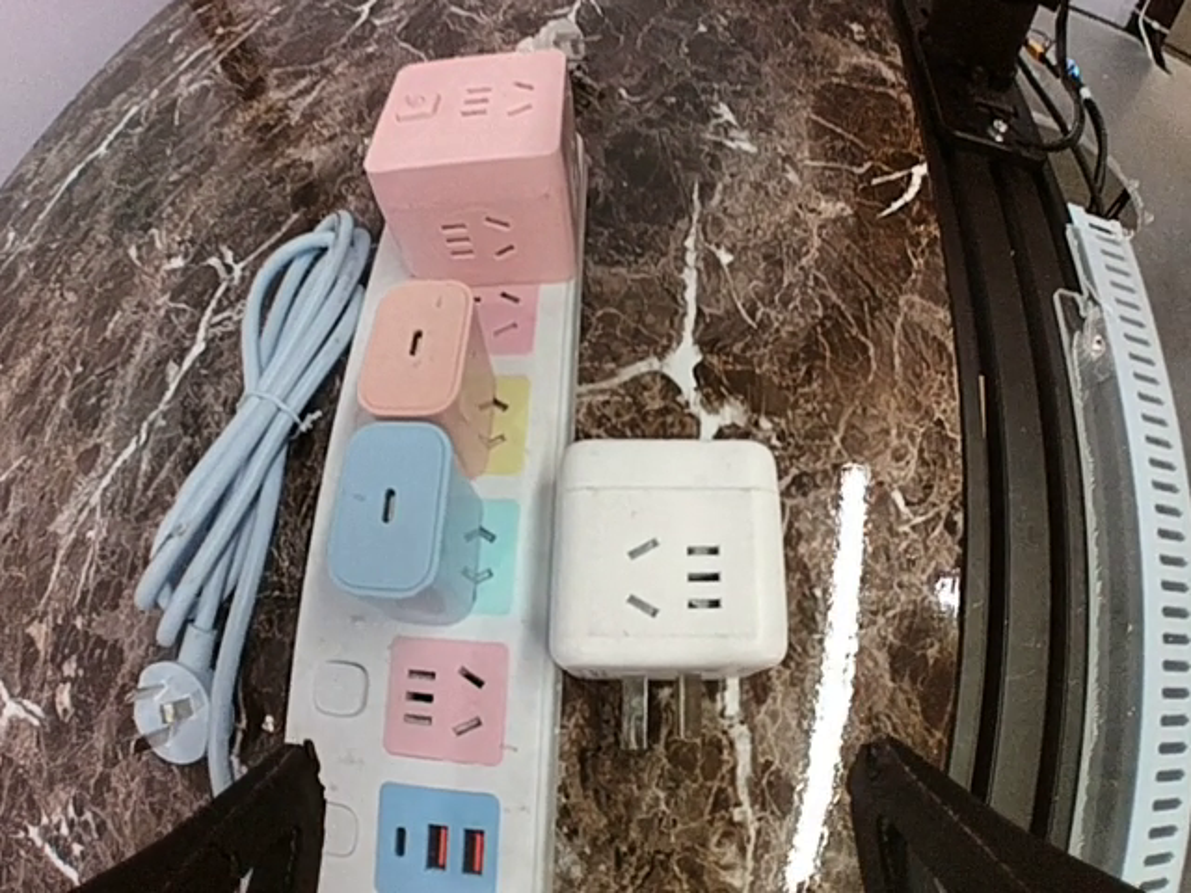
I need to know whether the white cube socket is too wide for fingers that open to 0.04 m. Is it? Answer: Yes
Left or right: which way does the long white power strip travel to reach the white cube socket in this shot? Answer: Right
